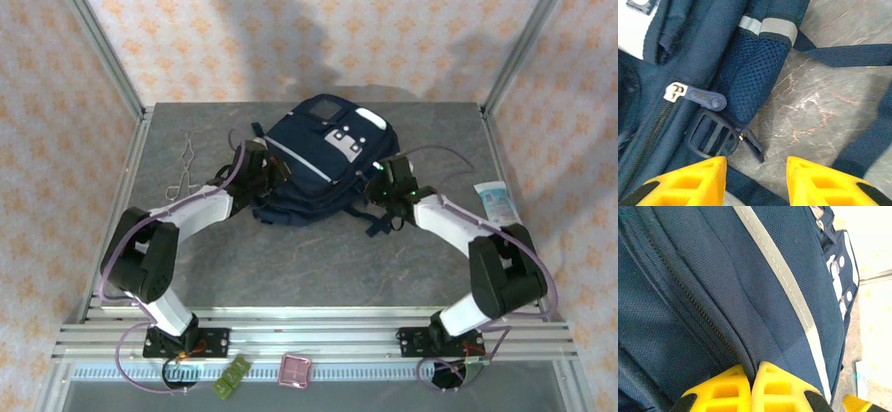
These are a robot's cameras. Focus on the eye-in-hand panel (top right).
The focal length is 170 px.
Counting only the direction the gripper points, the dark strap at (841, 55) is ahead of the jaw tips by 0.085 meters.
The sideways correction needed to align the end effector with the dark strap at (841, 55) is 0.076 meters to the right.
Depth-wise, along the approach, the dark plastic buckle at (714, 137) lies in front of the fingers by 0.031 meters.
To be aimed dead at the dark strap at (841, 55), I should move in my camera view up.
